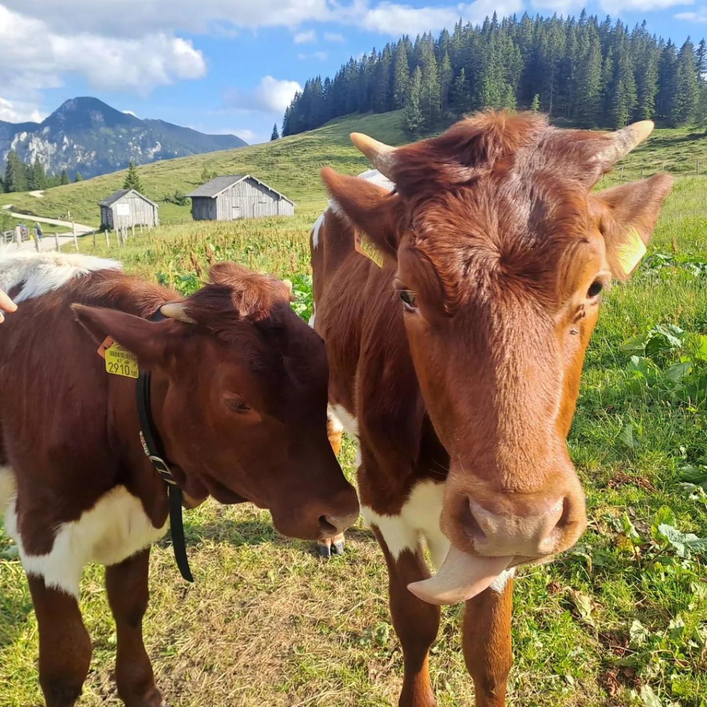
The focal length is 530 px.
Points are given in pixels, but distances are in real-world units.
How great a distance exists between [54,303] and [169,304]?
39.6 inches

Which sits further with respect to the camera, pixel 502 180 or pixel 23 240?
pixel 23 240

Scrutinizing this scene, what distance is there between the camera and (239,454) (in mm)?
2166

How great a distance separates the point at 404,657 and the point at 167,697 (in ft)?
4.60

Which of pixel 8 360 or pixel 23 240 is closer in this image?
pixel 8 360

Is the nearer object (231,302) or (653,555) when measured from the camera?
(231,302)

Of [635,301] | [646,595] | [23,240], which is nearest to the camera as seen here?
[646,595]

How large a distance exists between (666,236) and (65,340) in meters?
12.1

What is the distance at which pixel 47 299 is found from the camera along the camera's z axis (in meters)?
2.86

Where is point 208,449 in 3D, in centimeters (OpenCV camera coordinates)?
(-61, 41, 223)

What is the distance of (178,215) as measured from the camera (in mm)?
70500

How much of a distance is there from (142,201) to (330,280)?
66543 millimetres

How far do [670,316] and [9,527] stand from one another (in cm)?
669

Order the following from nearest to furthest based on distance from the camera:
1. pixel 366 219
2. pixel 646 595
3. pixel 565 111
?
pixel 366 219, pixel 646 595, pixel 565 111

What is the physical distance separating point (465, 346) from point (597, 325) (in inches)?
234

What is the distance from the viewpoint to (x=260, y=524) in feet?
14.7

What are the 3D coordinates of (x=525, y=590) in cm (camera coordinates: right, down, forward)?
(113, 156, 350)

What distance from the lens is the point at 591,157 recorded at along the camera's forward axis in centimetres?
180

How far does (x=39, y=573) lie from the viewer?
2451 millimetres

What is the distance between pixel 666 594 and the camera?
326 centimetres

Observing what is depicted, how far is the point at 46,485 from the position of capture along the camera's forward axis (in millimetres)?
2438

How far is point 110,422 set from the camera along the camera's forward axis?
8.09 feet

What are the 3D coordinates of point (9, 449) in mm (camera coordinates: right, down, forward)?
(-1724, 481, 2654)
